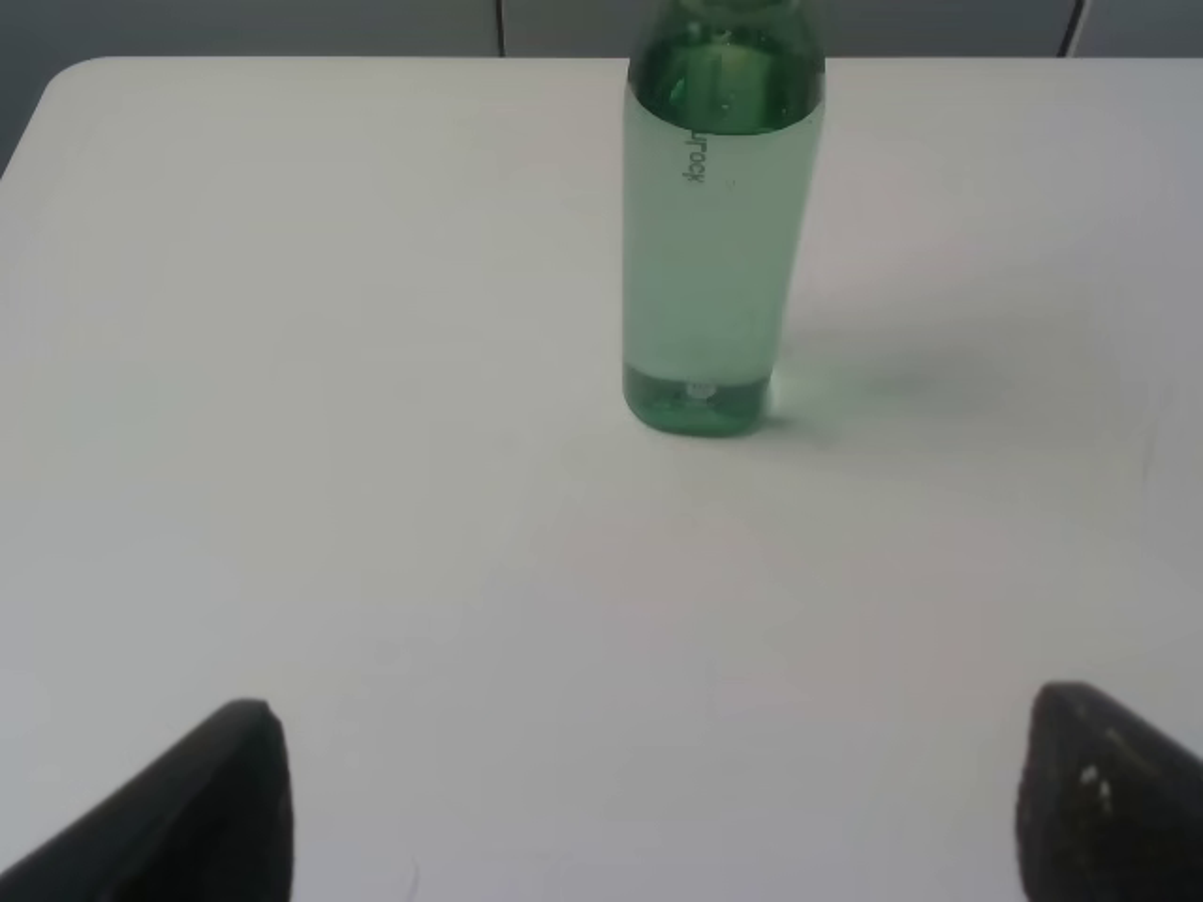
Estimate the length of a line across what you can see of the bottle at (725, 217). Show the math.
Real span ≈ 6.1 cm
Opposite edges: (622, 213), (802, 220)
Span in the image = √((802 - 622)² + (220 - 213)²) = 180 px
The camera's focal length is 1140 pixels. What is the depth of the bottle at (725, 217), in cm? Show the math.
Depth = focal length × real span / span in the image = 1140 × 6.1 / 180 = 38.6 cm
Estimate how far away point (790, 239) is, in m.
0.388
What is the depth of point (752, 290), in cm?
39.6
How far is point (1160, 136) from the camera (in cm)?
61.0
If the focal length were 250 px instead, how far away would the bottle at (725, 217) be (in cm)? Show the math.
Depth = focal length × real span / span in the image = 250 × 6.1 / 180 = 8.5 cm
